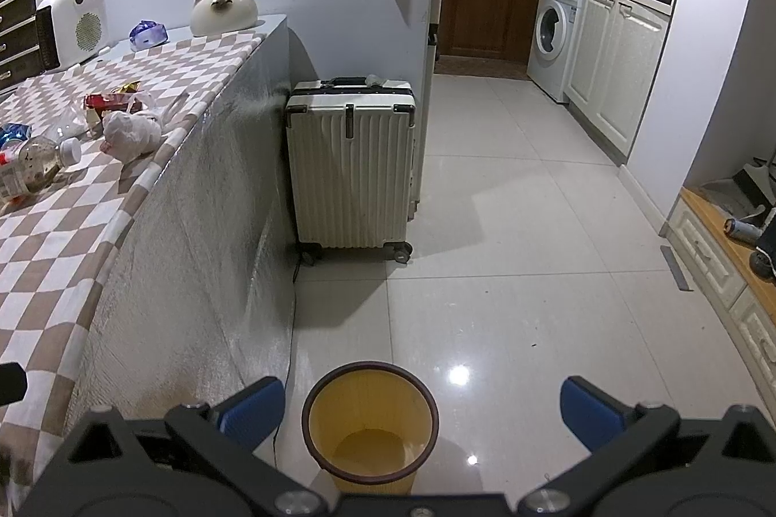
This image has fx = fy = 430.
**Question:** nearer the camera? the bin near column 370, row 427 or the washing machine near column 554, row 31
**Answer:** bin

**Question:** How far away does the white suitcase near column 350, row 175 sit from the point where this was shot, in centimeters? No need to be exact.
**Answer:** 114

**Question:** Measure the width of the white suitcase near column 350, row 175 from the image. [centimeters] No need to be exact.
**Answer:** 34

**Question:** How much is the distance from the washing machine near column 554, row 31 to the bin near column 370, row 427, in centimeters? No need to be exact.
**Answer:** 265

